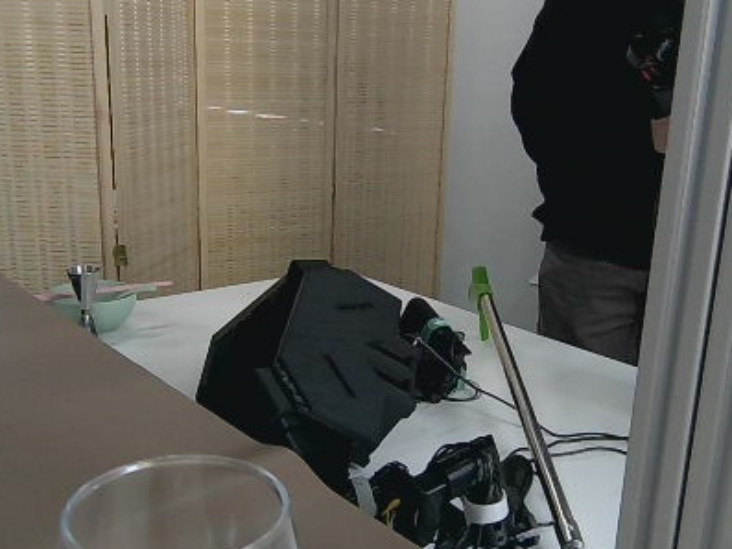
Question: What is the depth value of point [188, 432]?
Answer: Seen from the camera, point [188, 432] lies at a depth of 747 millimeters.

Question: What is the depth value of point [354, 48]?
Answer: Seen from the camera, point [354, 48] lies at a depth of 2374 millimeters.

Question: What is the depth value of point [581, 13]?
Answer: Seen from the camera, point [581, 13] lies at a depth of 1336 millimeters.

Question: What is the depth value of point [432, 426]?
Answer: Seen from the camera, point [432, 426] lies at a depth of 1013 millimeters.

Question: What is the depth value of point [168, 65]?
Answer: Seen from the camera, point [168, 65] lies at a depth of 2027 millimeters.

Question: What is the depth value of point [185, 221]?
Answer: Seen from the camera, point [185, 221] lies at a depth of 2169 millimeters.

